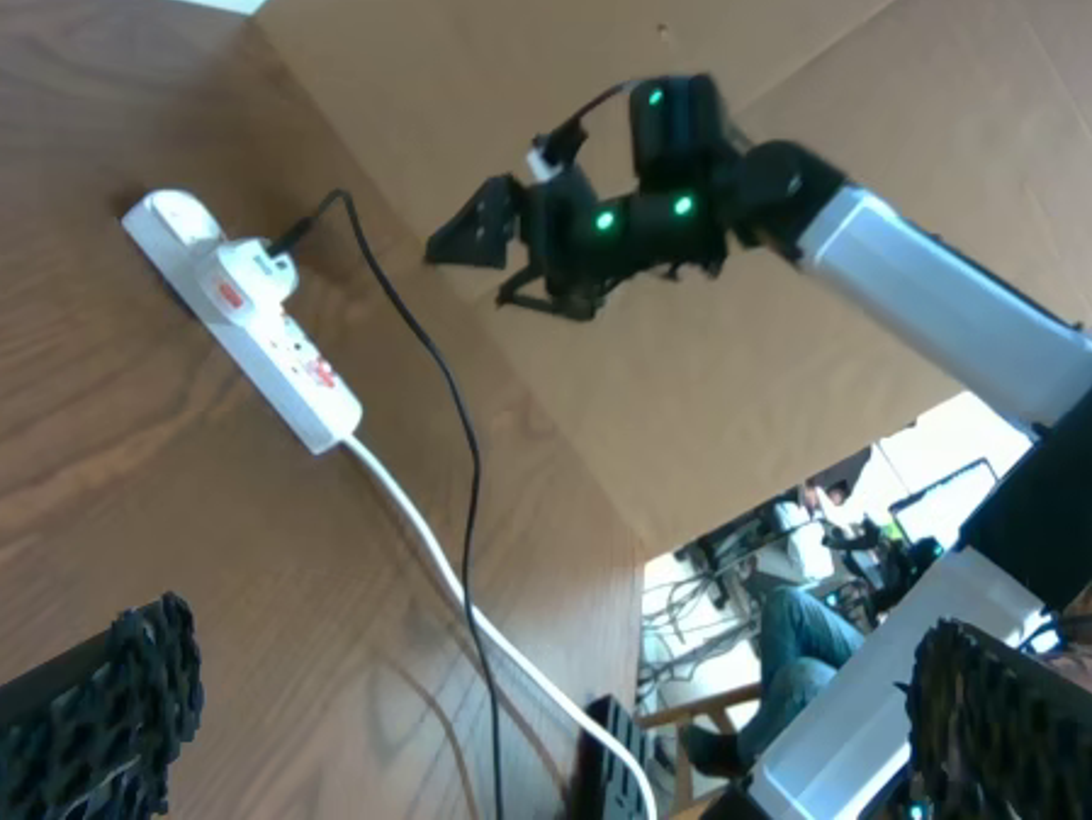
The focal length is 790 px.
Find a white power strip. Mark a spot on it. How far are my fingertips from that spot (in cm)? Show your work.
Where the fingertips would meet: pixel (550, 663), depth ≈ 9.5 cm
White power strip: pixel (171, 225), depth ≈ 51.9 cm
Ahead = object depth − fingertip depth = 51.9 − 9.5 = 42.4 cm
Right of the fingertips ≈ -25.4 cm
Down from the fingertips ≈ -13.8 cm
Straight-line distance = √(ahead² + right² + down²) = √(42.4² + (-25.4)² + (-13.8)²) = 51.3 cm
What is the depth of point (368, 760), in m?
0.451
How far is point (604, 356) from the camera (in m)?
0.969
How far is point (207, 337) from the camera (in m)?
0.533
